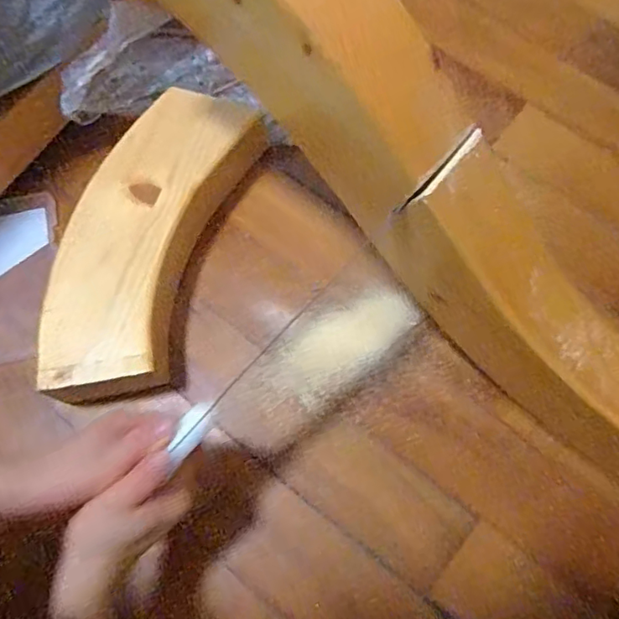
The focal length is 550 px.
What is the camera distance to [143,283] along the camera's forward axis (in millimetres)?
535

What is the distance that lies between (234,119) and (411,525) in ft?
1.479

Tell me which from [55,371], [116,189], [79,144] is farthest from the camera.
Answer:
[79,144]

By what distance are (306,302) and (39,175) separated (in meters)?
0.331

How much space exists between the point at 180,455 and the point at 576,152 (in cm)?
57.0

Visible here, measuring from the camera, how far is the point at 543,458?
53.7 cm

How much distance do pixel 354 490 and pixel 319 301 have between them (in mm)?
200

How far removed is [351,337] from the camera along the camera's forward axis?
580 millimetres

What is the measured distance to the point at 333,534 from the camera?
522 mm

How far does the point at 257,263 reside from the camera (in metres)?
0.618

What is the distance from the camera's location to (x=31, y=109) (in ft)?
1.890

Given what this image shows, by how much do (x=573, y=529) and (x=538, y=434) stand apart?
0.302 ft

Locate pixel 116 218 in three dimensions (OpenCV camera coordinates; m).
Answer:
(-0.193, -0.091, 0.557)

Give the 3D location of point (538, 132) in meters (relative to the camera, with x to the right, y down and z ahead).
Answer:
(0.280, -0.215, 0.664)

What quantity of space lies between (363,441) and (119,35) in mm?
475

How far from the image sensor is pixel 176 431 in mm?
383

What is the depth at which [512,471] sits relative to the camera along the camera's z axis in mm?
544

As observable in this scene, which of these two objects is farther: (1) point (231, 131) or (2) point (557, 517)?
(1) point (231, 131)

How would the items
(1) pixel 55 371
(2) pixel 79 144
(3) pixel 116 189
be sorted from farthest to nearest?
(2) pixel 79 144, (3) pixel 116 189, (1) pixel 55 371

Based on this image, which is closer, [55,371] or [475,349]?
[55,371]

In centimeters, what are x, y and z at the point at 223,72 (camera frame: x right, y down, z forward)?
(-10.1, -27.9, 65.4)

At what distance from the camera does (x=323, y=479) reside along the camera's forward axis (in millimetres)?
537

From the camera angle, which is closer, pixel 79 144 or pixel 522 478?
pixel 522 478
